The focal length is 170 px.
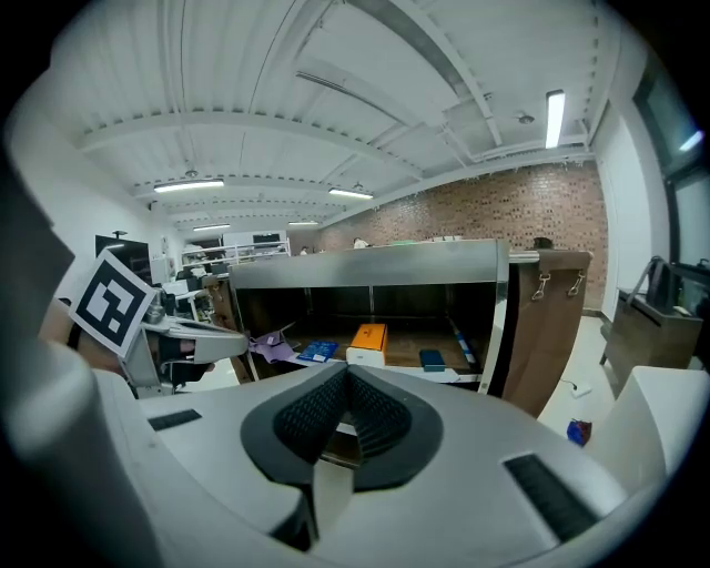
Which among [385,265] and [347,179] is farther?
[347,179]

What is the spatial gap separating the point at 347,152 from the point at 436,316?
2.98 m

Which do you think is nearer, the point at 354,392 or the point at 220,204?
the point at 354,392

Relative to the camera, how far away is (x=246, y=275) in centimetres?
44.9

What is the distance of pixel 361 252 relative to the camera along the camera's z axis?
1.068 ft

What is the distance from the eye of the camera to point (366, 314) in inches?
32.41

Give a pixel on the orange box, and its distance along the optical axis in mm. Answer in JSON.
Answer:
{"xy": [369, 338], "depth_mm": 425}

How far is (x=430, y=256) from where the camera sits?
0.949 ft

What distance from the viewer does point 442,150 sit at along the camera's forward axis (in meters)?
2.30

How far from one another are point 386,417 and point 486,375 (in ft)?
1.25

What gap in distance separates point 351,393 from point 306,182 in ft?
13.66

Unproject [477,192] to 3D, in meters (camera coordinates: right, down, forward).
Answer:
(2.414, -1.741, 2.552)

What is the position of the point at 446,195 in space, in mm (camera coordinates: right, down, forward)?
(1989, -1836, 3030)

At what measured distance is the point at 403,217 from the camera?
151.47 inches

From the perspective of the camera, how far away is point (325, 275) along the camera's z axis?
1.178ft

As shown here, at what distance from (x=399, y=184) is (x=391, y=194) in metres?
0.33

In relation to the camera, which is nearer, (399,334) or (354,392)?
(354,392)

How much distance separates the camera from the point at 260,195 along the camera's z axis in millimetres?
3597
